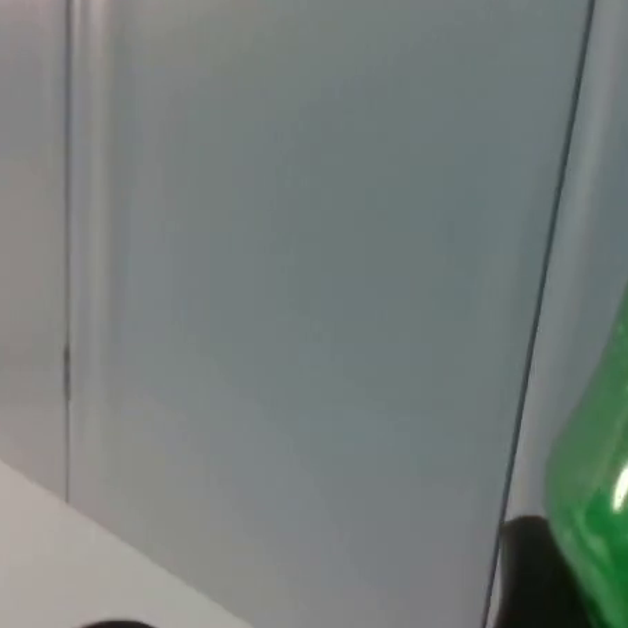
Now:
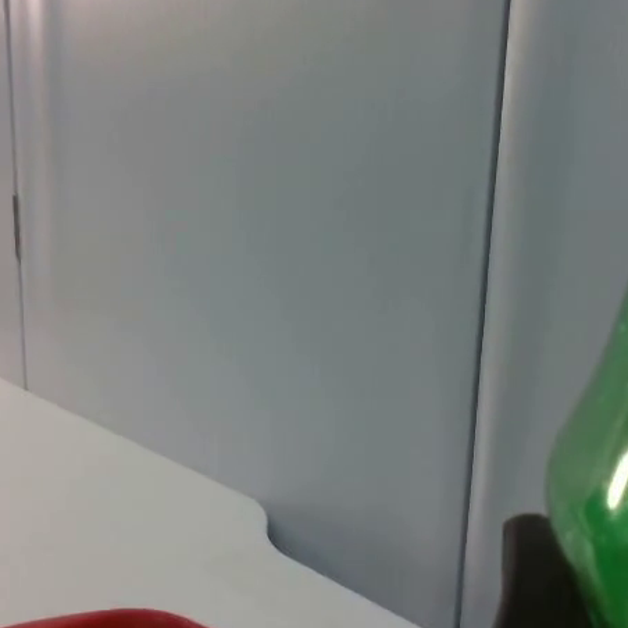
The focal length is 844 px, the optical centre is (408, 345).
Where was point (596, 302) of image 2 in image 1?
hidden
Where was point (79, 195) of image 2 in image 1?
[138, 374]
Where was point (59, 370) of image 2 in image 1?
[104, 501]
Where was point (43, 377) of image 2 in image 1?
[87, 502]
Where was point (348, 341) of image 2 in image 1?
[379, 567]
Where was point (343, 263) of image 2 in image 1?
[380, 510]
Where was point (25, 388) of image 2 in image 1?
[68, 505]
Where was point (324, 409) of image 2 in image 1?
[354, 609]
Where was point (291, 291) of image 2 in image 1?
[332, 513]
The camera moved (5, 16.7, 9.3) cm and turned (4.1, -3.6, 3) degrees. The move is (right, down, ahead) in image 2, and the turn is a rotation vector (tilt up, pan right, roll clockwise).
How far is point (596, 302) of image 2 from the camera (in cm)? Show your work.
In image 1: hidden, so can't triangulate
Depth ≈ 30.3 cm
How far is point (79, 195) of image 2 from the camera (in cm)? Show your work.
In image 1: (138, 374)
Lens distortion: small
With the camera's turn undone = (138, 374) rotated by (-4.1, 3.6, -3) degrees = (197, 446)
Disparity in y = 446 - 195 = 251 px
Pixels from centre = 446 - 345 = 101 px
Depth = (focal length · move down - pixels from centre · move ahead) / disparity = (844 · 16.7 - 101 · 9.3) / 251 = (14094.8 - 939.3) / 251 = 13155.5 / 251 = 52.4 cm
